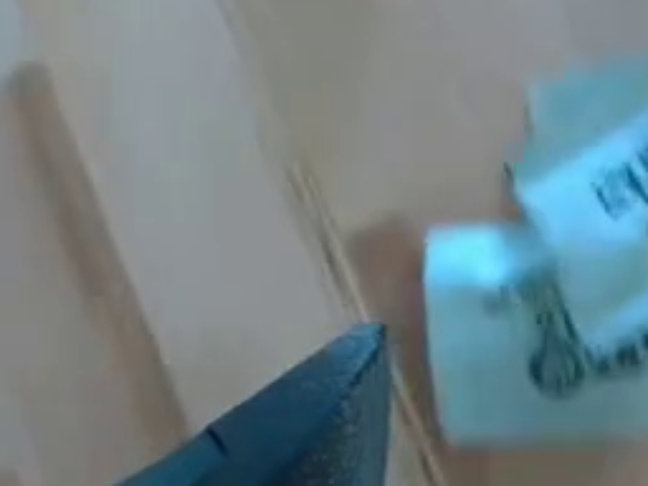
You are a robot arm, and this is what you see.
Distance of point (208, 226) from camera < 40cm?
Yes
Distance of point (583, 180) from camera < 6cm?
No
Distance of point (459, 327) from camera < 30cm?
Yes
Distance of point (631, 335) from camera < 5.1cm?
No
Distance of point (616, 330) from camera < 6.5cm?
No
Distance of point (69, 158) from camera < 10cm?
No
